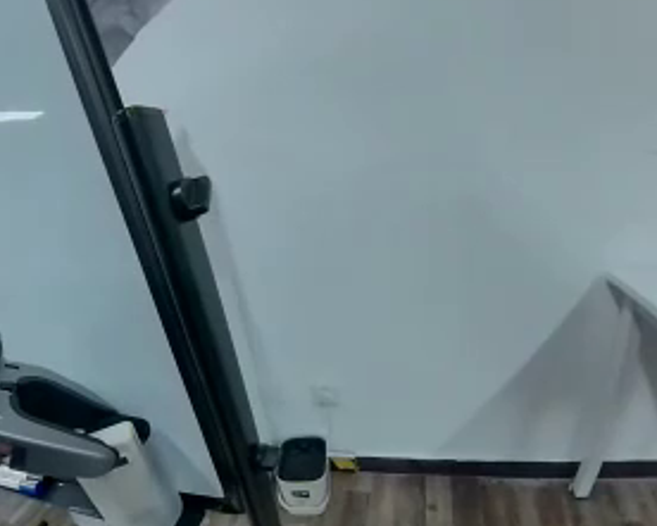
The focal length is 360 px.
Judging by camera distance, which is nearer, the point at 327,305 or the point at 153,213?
the point at 153,213

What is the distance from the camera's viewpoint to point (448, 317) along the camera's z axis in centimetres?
112.9

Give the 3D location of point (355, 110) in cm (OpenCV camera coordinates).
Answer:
(8.4, -39.6, 101.1)

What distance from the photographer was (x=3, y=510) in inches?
37.52

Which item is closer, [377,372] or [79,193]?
[79,193]

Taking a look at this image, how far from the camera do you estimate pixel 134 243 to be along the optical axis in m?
0.214

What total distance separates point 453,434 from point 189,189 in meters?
1.315

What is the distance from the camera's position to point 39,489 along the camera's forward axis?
272 mm

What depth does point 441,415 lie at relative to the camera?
121.4 centimetres

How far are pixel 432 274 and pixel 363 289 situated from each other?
200mm

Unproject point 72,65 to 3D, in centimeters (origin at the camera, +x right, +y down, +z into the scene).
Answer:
(-13.9, -13.5, 18.6)

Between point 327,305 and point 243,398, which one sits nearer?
point 243,398

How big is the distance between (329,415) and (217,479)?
1059 mm

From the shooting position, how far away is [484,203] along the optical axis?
104.5cm

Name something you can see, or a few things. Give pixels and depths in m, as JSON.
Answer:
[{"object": "eraser", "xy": [134, 486], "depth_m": 0.218}]

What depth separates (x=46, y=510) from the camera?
987 millimetres

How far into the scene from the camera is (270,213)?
109.0cm

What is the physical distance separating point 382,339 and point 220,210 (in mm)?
632
